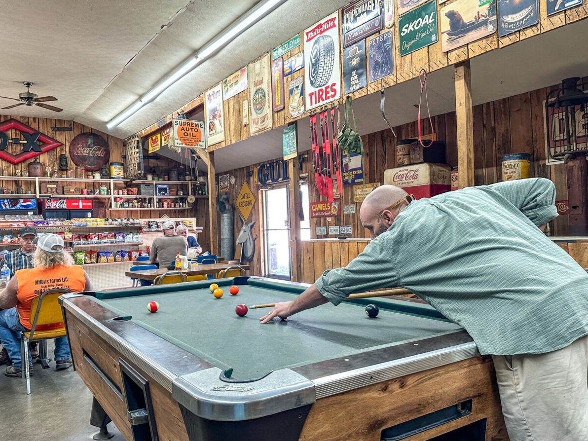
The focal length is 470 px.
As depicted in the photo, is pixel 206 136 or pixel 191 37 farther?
pixel 206 136

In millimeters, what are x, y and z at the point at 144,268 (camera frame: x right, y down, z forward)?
(-2082, 672, 6458)

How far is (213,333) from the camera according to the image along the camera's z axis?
1.85m

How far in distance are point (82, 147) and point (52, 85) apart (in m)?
2.86

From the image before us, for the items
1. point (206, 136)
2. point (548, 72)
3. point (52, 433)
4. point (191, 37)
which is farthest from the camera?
point (206, 136)

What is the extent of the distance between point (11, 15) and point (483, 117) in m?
5.81

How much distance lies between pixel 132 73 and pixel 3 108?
2929 millimetres

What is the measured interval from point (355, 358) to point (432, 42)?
3.74 m

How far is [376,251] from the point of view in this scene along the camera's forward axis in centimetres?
166

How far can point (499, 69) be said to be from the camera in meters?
4.60

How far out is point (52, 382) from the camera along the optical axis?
4046 mm

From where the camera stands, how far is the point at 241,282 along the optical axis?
3.45 meters

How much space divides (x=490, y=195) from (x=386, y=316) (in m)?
0.68

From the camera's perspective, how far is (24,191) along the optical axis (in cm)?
1016

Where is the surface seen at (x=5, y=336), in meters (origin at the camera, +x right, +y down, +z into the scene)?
(-2.72, 1.10, 4.31)

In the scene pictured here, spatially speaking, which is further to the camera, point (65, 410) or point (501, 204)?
point (65, 410)

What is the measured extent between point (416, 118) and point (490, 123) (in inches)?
38.7

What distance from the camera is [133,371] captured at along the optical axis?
4.74ft

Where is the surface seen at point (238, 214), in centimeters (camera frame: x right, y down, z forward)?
(-131, -14, 1092)

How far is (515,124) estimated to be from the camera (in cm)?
511

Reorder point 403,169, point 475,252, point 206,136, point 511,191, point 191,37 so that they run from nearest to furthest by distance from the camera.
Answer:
point 475,252
point 511,191
point 403,169
point 191,37
point 206,136

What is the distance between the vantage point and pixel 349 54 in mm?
5122

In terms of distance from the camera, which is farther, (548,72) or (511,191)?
(548,72)
